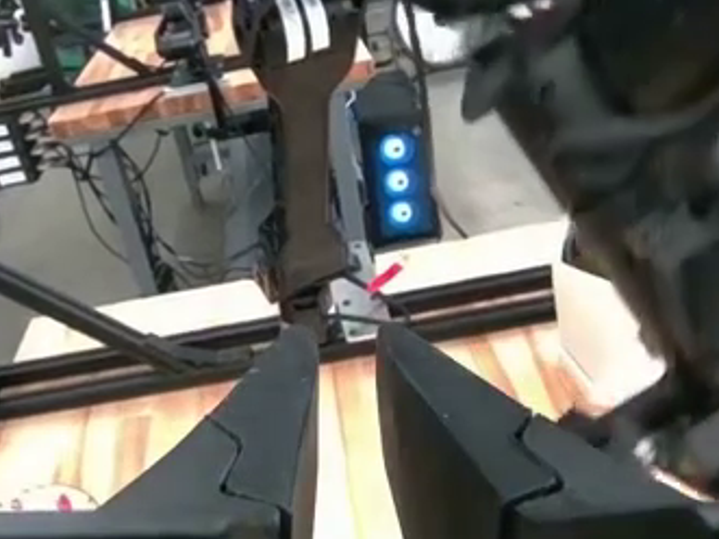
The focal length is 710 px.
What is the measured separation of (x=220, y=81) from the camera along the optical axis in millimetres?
1657

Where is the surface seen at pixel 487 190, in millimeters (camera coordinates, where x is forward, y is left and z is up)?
(2707, -475, 300)

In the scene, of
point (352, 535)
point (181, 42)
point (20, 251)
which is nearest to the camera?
point (352, 535)

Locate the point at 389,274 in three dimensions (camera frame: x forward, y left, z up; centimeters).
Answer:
(80.7, -3.2, -0.6)

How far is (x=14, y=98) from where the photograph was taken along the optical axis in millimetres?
1780

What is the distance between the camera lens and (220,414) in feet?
0.246

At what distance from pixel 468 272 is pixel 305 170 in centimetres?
30.5

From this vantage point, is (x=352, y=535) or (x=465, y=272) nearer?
(x=352, y=535)

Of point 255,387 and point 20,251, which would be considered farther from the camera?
point 20,251

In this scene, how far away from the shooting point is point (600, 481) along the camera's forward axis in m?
0.064

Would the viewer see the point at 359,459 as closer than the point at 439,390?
No

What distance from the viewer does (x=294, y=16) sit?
43.9cm

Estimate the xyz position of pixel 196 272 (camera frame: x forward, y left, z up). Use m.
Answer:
(2.290, 0.539, -0.010)

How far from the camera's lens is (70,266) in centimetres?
257.8

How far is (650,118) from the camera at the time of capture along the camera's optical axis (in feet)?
0.671

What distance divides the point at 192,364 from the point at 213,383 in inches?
1.19

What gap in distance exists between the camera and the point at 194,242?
2492mm

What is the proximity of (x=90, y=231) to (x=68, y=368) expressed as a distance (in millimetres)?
2181

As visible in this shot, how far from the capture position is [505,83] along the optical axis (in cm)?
23.0

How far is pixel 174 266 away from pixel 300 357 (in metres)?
2.236

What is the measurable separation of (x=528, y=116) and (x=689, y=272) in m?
0.067

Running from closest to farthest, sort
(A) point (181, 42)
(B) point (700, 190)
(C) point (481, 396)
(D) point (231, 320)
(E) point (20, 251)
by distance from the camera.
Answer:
1. (C) point (481, 396)
2. (B) point (700, 190)
3. (D) point (231, 320)
4. (A) point (181, 42)
5. (E) point (20, 251)

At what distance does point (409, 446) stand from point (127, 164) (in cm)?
190.3
